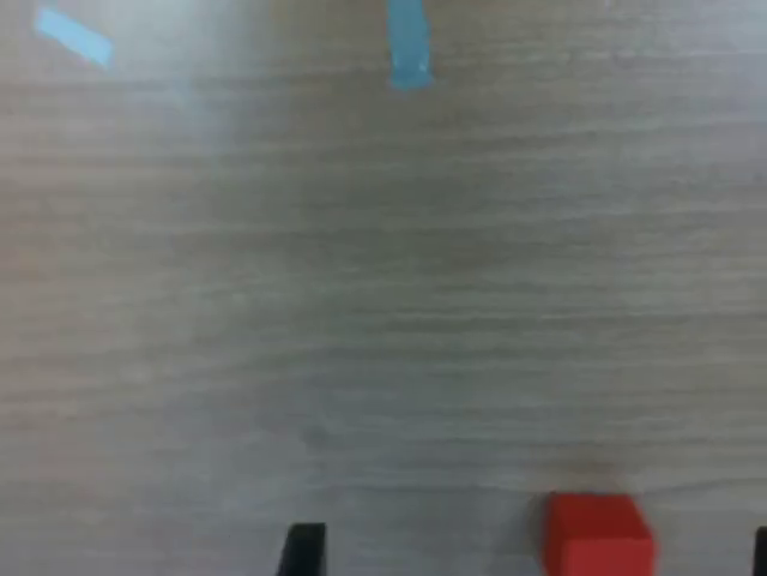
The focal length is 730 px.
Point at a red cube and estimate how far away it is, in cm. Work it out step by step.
Location: (597, 533)
Edge pixels: (545, 534), (651, 534)
Span in pixels = 651 - 545 = 106 px
Real span ~ 3.1 cm
Distance = focal length * real span / span in pixels = 730 * 3.1 / 106 = 21.3 cm
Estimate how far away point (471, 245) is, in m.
0.215
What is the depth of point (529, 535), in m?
0.234
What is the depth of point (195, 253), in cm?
21.8
